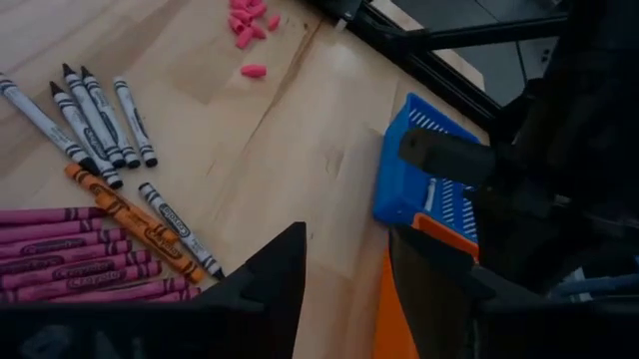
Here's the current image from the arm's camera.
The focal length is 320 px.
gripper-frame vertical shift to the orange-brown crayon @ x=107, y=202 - down by 2.6 cm
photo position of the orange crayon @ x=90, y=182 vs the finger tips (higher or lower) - higher
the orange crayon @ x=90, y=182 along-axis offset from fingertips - 9.8 cm
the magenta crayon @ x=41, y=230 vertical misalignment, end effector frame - down by 3.4 cm
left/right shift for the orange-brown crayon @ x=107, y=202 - left by 14.6 cm
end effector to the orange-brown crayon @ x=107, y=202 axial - 8.9 cm
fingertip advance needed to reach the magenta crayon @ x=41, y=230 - 6.6 cm
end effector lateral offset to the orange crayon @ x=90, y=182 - left by 16.0 cm
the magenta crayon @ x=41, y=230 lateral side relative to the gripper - left
